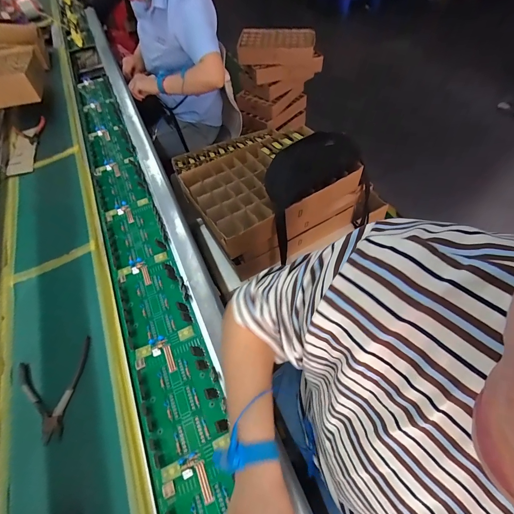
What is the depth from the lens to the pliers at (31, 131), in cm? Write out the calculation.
Edges: (19, 133), (45, 118)
Physical size across the view ~ 9.1 cm
Size in pixels = sqrt((45 - 19)**2 + (133 - 118)**2) = 30 px
Focal length ~ 270 px
Depth = focal length * physical size / size in pixels = 270 * 9.1 / 30 = 81.9 cm
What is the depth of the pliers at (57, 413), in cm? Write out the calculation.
Edges: (19, 363), (50, 442)
Physical size across the view ~ 13.0 cm
Size in pixels = sqrt((50 - 19)**2 + (442 - 363)**2) = 85 px
Depth = focal length * physical size / size in pixels = 270 * 13.0 / 85 = 41.3 cm
